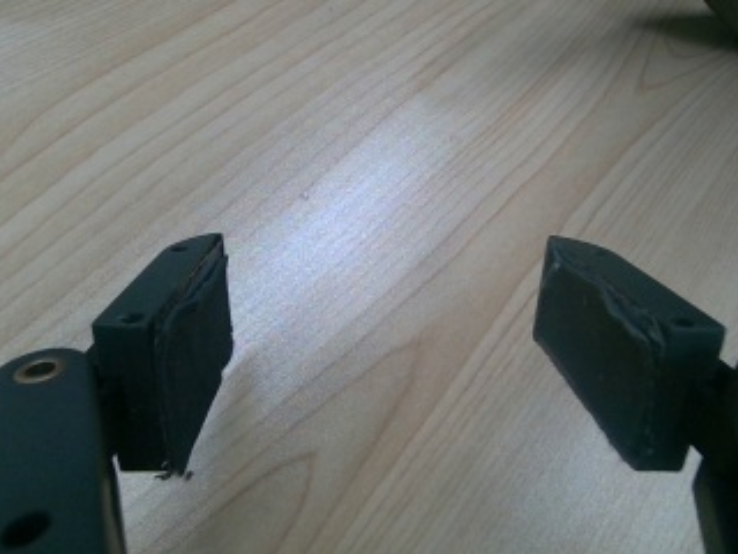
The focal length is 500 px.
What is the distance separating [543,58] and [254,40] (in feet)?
0.353

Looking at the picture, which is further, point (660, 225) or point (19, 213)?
point (660, 225)

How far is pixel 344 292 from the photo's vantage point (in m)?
0.137

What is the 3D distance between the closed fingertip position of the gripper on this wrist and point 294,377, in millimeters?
40

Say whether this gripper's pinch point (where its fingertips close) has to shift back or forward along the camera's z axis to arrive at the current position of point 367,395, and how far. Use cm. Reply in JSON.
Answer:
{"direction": "forward", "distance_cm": 1.8}

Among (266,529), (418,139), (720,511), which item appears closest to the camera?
(720,511)

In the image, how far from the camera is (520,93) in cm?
18.1

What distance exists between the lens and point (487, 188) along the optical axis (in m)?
0.160

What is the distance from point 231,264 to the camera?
0.135 metres

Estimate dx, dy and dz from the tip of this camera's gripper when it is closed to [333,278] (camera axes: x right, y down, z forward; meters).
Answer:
(-0.011, 0.005, 0.030)

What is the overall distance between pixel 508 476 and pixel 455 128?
10.9 centimetres

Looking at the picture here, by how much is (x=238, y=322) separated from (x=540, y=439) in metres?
0.083

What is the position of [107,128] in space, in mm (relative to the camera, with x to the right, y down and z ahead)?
(-79, -45, 148)

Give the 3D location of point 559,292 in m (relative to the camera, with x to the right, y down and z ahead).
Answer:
(0.036, 0.003, 0.096)

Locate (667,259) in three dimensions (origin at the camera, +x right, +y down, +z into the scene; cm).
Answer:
(9.3, -0.5, 15.9)

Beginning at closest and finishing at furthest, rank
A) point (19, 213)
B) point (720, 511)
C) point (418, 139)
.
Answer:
1. point (720, 511)
2. point (19, 213)
3. point (418, 139)

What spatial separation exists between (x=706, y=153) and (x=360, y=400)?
0.511 feet

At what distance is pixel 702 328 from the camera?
71mm

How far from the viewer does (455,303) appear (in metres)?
0.141

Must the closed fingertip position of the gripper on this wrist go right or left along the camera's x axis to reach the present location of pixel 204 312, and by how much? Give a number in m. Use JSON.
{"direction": "left", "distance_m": 0.030}

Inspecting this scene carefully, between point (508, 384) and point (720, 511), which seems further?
point (508, 384)

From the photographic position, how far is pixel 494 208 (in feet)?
0.515

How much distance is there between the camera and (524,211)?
158 mm

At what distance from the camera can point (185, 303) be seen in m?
0.080

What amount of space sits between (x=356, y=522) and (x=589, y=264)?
0.075m

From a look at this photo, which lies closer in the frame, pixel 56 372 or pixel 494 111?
pixel 56 372

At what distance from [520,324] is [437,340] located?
0.082 ft
